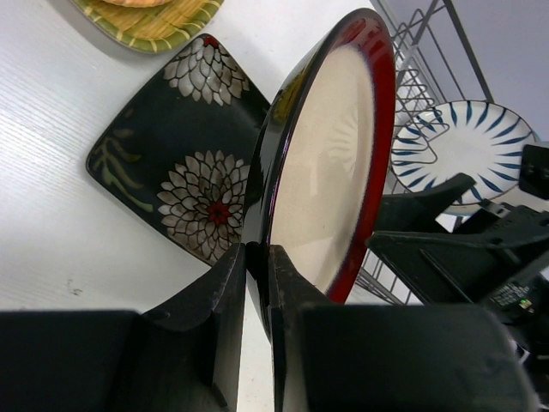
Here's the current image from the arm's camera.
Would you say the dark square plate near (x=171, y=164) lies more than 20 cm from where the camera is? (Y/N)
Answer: Y
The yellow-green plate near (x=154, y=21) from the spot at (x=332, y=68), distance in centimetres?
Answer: 21.7
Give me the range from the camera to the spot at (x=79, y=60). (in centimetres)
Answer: 29.6
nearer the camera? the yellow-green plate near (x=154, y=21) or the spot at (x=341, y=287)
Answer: spot at (x=341, y=287)
